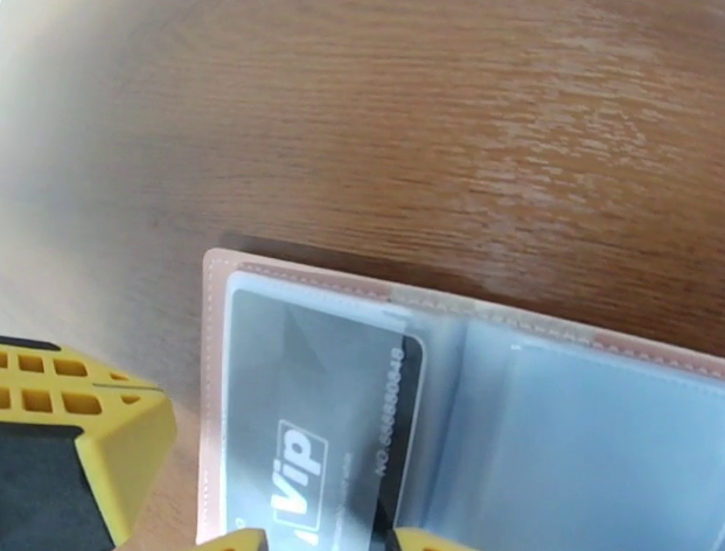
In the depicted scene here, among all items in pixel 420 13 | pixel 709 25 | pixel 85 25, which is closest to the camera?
pixel 709 25

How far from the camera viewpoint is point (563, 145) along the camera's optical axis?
8.6cm

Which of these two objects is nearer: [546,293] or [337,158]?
[546,293]

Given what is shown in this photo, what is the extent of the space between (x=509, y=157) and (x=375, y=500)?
78mm

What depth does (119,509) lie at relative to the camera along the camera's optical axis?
96 mm

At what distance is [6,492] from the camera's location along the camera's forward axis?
7.5 centimetres

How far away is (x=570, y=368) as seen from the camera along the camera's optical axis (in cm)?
8.5

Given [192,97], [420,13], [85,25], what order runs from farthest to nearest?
1. [85,25]
2. [192,97]
3. [420,13]

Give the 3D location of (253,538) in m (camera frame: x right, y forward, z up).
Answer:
(-0.019, 0.078, -0.047)

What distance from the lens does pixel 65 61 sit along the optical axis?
206 millimetres

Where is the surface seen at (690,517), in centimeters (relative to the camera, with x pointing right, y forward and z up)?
(6.5, 6.9, -4.6)

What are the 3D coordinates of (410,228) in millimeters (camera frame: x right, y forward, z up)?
(10, 105, 10)

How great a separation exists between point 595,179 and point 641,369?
3.6 centimetres

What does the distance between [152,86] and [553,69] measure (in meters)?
0.137

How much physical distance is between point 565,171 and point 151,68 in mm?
148

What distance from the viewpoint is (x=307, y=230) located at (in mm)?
120

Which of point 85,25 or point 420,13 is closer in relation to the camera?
point 420,13

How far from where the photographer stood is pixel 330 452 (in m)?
0.109

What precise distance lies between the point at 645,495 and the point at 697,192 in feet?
0.189

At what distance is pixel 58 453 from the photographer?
0.082 metres

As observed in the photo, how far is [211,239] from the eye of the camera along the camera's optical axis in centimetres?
14.0

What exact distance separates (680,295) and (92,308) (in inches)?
8.07
